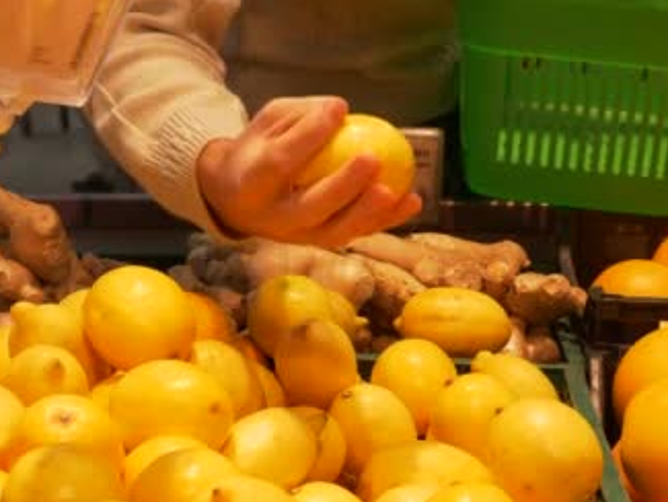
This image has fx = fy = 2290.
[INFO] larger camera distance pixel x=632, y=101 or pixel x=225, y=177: pixel x=632, y=101
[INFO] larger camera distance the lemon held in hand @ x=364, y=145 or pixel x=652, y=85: pixel x=652, y=85
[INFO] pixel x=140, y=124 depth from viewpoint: 4.5 feet
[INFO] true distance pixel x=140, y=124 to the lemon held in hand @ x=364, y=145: 0.6 feet
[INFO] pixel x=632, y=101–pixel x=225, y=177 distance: 1.3 feet
